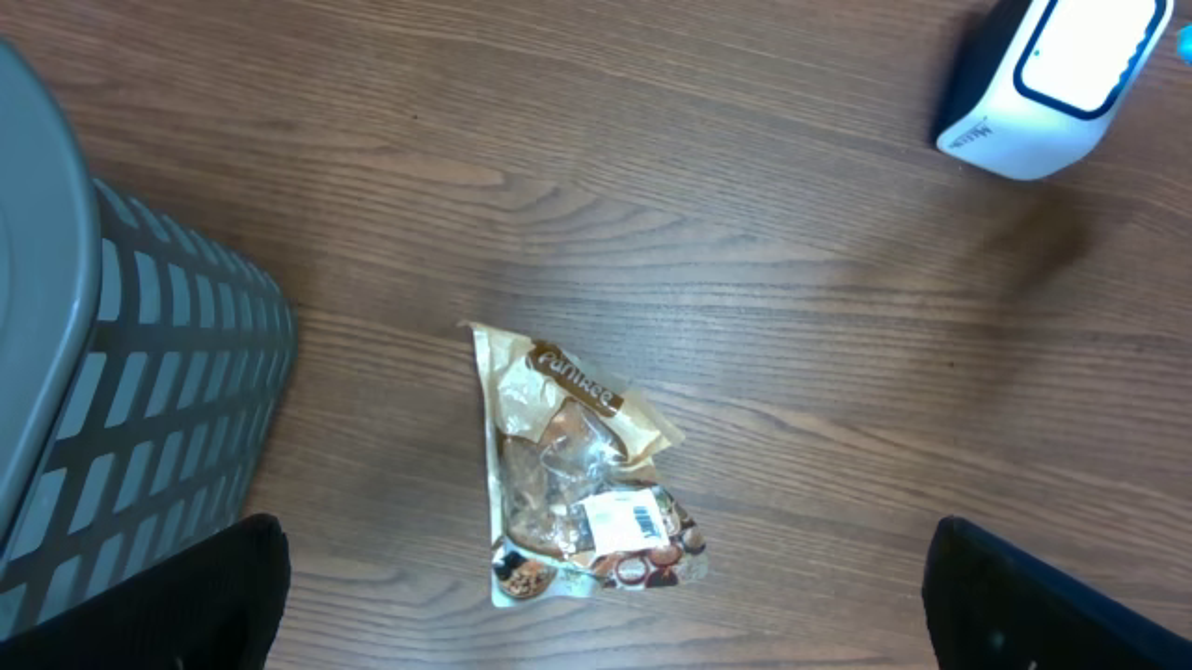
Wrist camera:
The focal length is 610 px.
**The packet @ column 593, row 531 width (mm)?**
Just about 123 millimeters.

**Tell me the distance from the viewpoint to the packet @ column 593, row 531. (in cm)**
42.2 centimeters or so.

